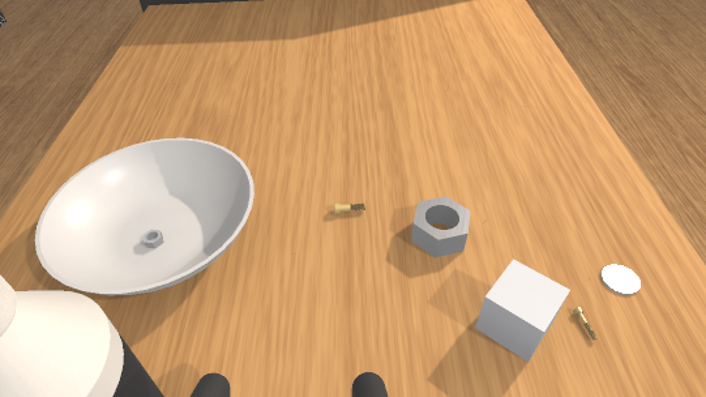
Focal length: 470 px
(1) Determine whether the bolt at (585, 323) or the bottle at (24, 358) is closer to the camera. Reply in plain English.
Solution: Of the bolt at (585, 323) and the bottle at (24, 358), the one in front from the camera's view is the bottle.
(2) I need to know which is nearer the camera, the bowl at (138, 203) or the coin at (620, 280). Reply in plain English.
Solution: Between the bowl at (138, 203) and the coin at (620, 280), the lens is nearest to the coin.
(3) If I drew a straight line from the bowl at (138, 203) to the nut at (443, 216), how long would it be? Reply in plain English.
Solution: The real-world distance between the bowl at (138, 203) and the nut at (443, 216) is approximately 24.8 cm.
